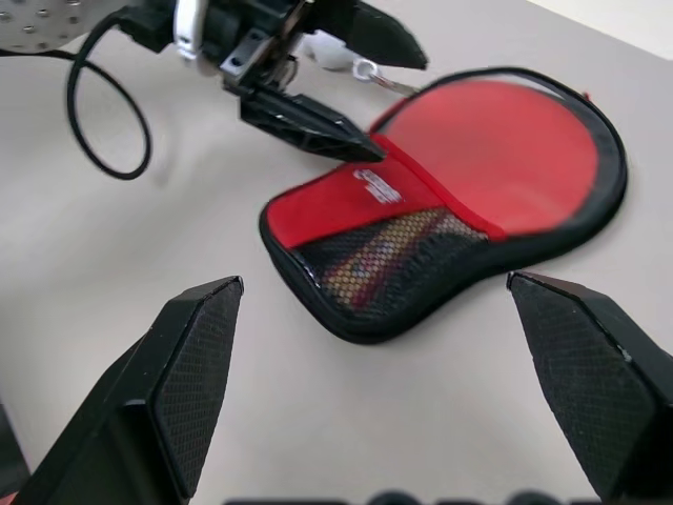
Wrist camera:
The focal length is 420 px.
Between the spot at pixel (x=380, y=254) and the spot at pixel (x=187, y=460), the object deeper in the scene is the spot at pixel (x=380, y=254).
Between the spot at pixel (x=388, y=105) and the spot at pixel (x=562, y=287), the object deeper in the scene is the spot at pixel (x=388, y=105).
The estimated depth of the spot at pixel (x=557, y=110) from the camera is 339 mm.
